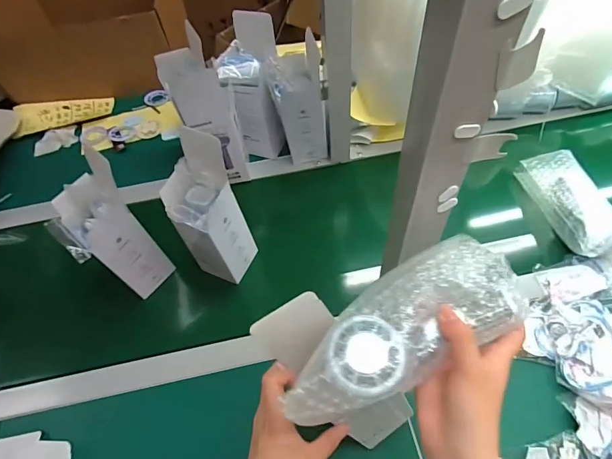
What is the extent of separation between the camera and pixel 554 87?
724mm

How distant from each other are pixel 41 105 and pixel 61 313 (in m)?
0.479

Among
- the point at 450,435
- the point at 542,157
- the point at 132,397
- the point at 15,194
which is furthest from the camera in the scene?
the point at 15,194

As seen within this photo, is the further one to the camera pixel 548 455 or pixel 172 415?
pixel 172 415

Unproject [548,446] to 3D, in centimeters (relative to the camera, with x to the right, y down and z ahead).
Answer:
(29.1, 26.1, 45.3)

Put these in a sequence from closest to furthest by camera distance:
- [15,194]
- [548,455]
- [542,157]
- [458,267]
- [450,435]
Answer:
[450,435]
[458,267]
[548,455]
[542,157]
[15,194]

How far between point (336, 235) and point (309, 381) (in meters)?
0.764

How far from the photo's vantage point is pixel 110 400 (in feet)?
1.698

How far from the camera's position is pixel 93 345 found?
92.2cm

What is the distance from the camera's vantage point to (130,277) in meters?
0.569

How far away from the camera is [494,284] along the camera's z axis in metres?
0.296

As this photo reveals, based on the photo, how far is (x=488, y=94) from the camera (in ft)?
0.735

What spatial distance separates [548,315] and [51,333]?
997 millimetres

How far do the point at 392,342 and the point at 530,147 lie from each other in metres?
0.720

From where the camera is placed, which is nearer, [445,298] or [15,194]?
[445,298]

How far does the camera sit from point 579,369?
484mm

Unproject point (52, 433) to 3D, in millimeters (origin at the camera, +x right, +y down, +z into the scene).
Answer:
(-338, 273, 515)

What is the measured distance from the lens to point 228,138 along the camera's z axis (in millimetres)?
645

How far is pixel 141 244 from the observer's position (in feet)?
1.844

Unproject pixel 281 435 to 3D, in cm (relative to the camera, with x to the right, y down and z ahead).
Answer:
(-2.1, 17.5, 32.5)

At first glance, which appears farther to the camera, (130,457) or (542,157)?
(542,157)

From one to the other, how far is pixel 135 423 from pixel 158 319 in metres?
0.498

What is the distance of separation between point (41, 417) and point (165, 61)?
570mm
